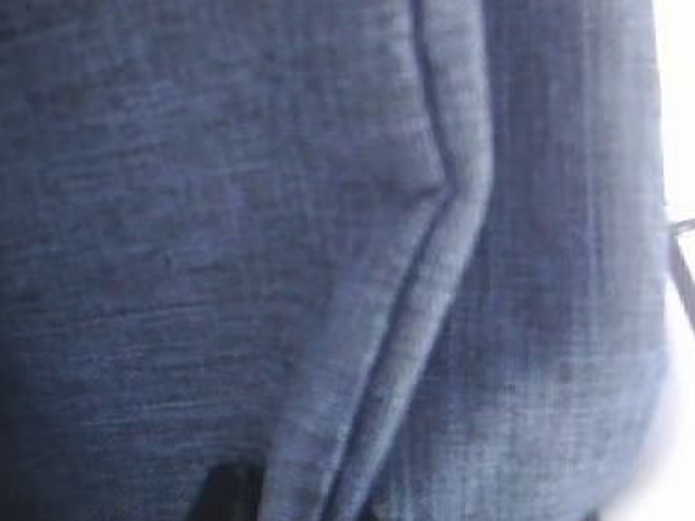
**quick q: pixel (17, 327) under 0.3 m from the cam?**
yes

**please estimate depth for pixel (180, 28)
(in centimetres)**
10.3 cm

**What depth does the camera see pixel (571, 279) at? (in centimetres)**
11.1 cm

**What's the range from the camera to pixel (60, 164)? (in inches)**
4.3 in

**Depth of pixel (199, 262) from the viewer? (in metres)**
0.109 m

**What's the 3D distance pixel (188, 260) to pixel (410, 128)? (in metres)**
0.031 m

